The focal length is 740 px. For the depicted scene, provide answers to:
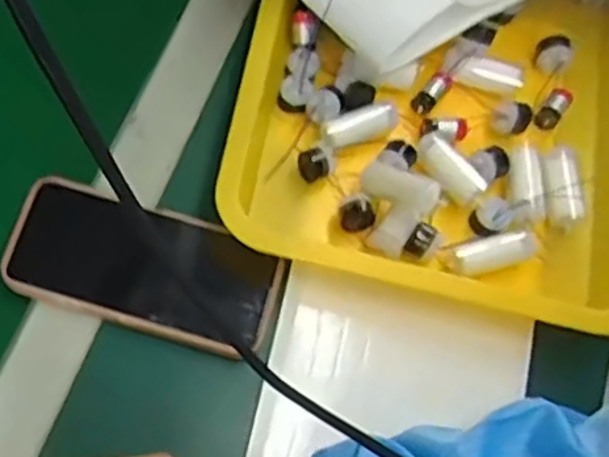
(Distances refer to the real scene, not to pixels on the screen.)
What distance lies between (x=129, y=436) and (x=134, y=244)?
0.118 meters

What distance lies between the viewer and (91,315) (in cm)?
42.4

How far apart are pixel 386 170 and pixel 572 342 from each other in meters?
0.146

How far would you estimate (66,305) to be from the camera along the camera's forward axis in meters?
0.423

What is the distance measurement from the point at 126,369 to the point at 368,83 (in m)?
0.246

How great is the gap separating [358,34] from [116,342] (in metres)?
0.244

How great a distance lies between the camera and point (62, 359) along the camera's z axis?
418 mm

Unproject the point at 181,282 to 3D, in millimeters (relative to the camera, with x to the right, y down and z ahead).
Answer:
(-75, 33, 441)

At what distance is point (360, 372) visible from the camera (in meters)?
0.460

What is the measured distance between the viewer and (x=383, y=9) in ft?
1.650

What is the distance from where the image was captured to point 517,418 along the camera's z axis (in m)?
0.395

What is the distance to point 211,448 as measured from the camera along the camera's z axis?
43.7 cm

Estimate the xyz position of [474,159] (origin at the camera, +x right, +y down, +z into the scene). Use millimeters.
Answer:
(101, -40, 515)

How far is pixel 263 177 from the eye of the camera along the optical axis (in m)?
0.489

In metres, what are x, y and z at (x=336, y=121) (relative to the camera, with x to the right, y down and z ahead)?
(0.016, -0.066, 0.506)

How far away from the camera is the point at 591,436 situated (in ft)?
1.267
